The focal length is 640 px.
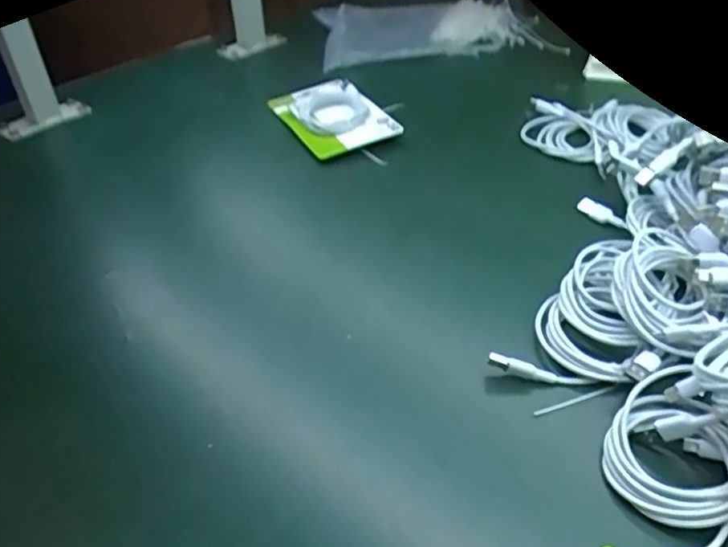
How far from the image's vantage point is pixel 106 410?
538 mm

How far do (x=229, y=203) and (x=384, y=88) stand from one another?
23.5 cm

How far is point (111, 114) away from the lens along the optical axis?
28.71 inches

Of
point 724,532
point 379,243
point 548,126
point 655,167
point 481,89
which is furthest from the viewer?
point 481,89

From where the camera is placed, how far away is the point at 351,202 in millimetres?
636

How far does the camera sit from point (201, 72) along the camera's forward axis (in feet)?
2.696

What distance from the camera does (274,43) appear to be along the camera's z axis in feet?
2.907

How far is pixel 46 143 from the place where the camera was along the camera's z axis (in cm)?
59.8

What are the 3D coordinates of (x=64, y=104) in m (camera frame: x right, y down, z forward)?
(-0.333, -0.187, 0.727)

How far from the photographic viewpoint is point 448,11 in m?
0.916

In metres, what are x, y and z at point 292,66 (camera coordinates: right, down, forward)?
(-0.156, -0.453, 1.413)

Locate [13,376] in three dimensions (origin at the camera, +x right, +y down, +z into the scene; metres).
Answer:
(-0.262, 0.077, 0.483)

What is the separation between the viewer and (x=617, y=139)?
2.041 ft

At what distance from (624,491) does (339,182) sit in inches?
15.83

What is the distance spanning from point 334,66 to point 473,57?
0.185 meters

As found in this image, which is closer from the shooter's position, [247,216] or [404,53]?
[247,216]

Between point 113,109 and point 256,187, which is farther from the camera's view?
point 113,109

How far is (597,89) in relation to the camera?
0.778m

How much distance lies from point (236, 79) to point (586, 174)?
0.488 m

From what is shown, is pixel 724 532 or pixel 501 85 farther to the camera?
pixel 501 85

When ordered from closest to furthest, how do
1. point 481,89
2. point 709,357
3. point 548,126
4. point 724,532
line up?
point 724,532 → point 709,357 → point 548,126 → point 481,89

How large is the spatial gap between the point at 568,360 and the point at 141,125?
1.958 feet

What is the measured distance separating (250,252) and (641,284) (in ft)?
1.130
